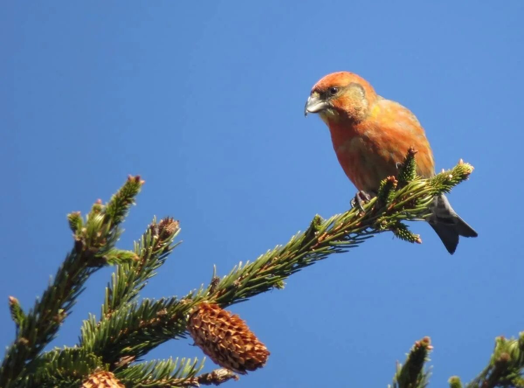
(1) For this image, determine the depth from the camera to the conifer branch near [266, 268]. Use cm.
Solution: About 51.7 centimetres from the camera.
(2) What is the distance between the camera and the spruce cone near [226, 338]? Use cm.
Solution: Approximately 47.8 centimetres.
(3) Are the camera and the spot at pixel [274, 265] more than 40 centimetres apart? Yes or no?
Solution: yes
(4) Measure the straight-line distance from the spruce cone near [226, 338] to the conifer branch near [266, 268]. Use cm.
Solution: My estimate is 5.9 centimetres.
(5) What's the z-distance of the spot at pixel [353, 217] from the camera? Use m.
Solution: Somewhere near 0.565 metres.
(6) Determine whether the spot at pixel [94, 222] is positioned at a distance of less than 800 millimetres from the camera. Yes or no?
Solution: yes
